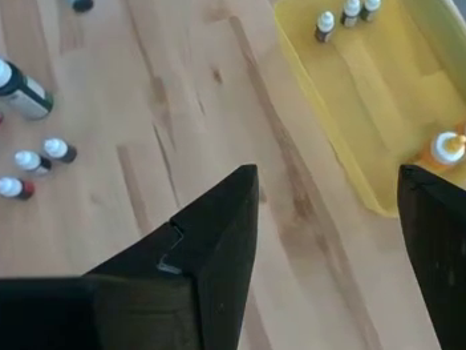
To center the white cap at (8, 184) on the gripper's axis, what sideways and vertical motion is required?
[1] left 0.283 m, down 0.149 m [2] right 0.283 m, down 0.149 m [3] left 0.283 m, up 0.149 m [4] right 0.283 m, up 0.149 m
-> 1
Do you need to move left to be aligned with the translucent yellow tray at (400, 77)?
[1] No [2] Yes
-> 1
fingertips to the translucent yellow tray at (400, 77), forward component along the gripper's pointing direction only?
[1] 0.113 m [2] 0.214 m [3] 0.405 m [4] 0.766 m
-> 3
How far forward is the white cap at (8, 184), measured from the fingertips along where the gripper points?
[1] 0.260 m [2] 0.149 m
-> 1
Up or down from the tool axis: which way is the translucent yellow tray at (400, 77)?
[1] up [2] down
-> 2
